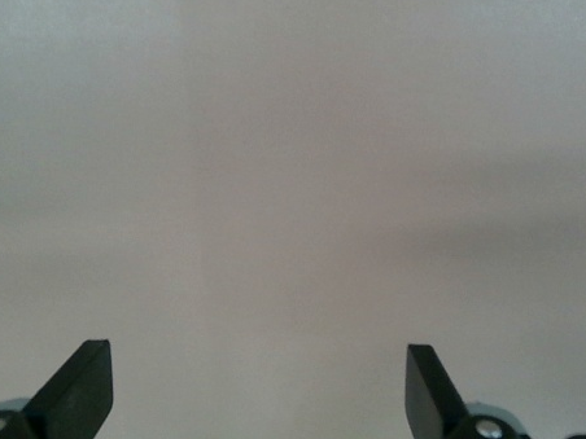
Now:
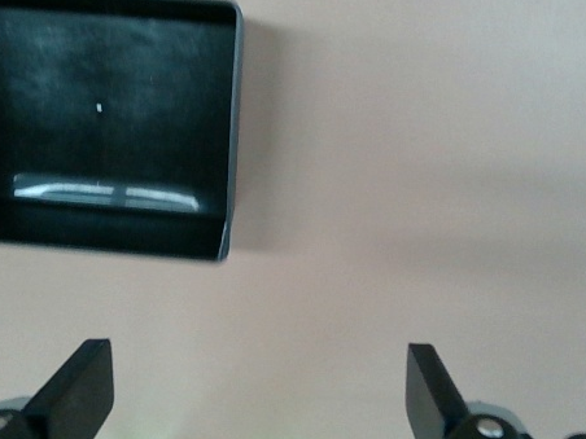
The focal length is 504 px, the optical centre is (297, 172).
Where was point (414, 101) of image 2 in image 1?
[450, 94]
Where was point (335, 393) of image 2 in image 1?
hidden
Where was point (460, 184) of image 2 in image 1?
[507, 166]
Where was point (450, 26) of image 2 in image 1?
[473, 17]
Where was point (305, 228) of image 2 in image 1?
[364, 234]
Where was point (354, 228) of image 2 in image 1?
[412, 226]
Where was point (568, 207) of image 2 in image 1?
out of view
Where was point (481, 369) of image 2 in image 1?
[558, 345]
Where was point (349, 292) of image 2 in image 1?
[416, 289]
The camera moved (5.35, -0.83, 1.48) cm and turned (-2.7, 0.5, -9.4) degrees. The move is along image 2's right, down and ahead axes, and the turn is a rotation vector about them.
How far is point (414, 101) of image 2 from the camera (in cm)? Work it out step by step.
In image 1: (450, 94)
Lens distortion: small
With the camera's turn undone = (450, 94) rotated by (2.7, -0.5, 9.4) degrees = (459, 96)
Disparity in x = 459 - 414 = 45 px
Pixels from centre = 459 - 297 = 162 px
Depth = (focal length × move right - pixels from centre × move ahead) / disparity = (504 × 5.35 - 162 × 1.48) / 45 = (2696.4 - 239.76) / 45 = 2456.64 / 45 = 54.6 cm
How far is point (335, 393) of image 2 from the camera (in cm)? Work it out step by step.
In image 1: hidden, so can't triangulate
Estimated depth ≈ 63.0 cm
